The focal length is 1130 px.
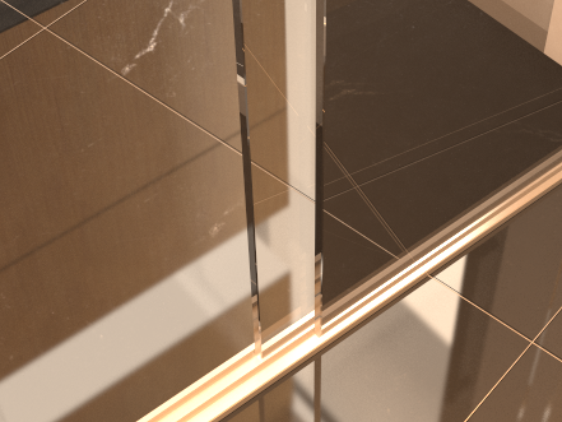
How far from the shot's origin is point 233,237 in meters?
2.22

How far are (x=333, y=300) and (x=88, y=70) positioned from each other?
887mm

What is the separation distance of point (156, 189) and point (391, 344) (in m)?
0.59

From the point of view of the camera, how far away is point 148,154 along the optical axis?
7.76 feet

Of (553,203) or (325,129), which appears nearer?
(325,129)

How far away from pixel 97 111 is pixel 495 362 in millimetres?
1008

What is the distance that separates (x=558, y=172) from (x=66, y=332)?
102 centimetres

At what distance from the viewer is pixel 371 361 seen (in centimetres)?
204

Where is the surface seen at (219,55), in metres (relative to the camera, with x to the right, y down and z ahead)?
(-0.14, -0.35, 2.56)

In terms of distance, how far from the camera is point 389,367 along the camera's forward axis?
2031 millimetres

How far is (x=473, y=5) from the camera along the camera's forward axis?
5.54 ft

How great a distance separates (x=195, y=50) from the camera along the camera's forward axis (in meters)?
2.57

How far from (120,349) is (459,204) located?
673 mm

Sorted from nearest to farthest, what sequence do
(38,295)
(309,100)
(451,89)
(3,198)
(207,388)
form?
(309,100) < (451,89) < (207,388) < (38,295) < (3,198)

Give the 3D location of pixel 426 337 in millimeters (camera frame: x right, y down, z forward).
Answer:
(262, 227, 2069)

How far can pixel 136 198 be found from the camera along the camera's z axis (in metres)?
2.29

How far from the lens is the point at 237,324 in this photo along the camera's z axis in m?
2.09

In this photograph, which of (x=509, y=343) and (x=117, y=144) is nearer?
(x=509, y=343)

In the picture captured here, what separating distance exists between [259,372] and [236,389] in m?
0.05

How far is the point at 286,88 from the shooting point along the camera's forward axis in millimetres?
1565

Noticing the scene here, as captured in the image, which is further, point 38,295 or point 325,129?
point 38,295

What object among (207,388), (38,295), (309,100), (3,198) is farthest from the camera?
(3,198)

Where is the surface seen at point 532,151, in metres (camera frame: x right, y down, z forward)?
(0.47, -0.11, 2.14)
